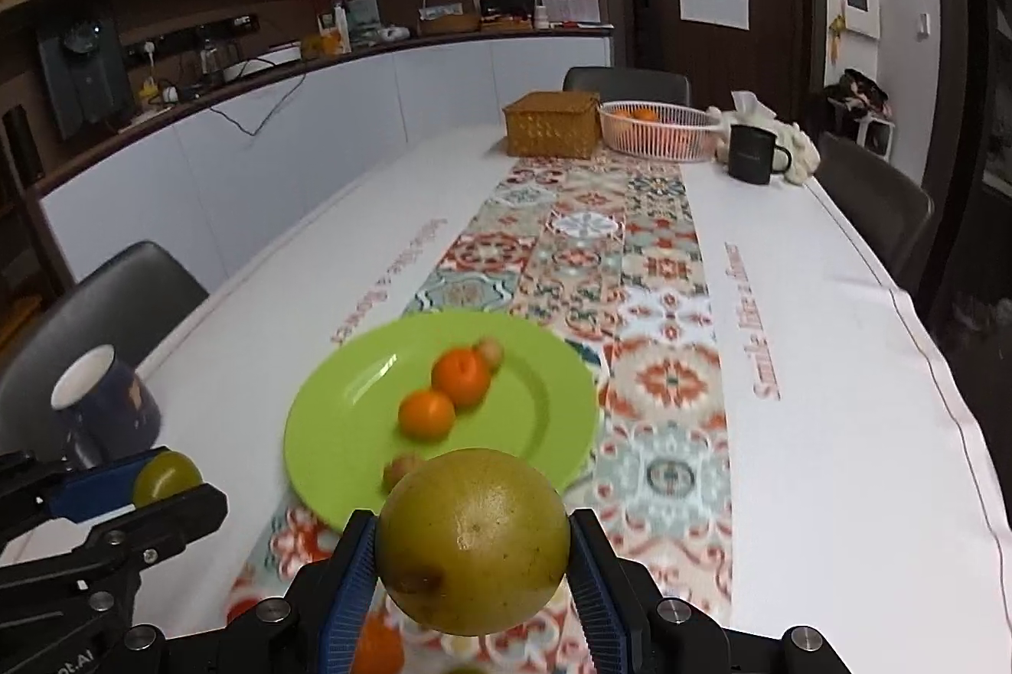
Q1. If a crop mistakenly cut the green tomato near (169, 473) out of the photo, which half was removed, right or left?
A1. Left.

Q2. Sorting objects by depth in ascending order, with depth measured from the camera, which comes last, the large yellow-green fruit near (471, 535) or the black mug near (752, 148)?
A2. The black mug.

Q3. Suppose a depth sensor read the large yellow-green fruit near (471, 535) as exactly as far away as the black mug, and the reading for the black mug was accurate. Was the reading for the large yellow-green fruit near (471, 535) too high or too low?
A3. Too high.

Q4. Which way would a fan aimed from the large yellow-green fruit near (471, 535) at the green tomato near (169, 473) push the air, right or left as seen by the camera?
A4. Left.

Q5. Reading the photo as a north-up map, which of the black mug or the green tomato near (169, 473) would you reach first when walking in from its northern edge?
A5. The black mug.

